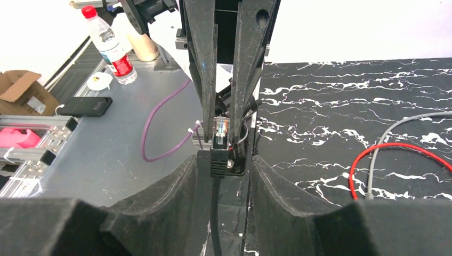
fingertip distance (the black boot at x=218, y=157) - 8mm.
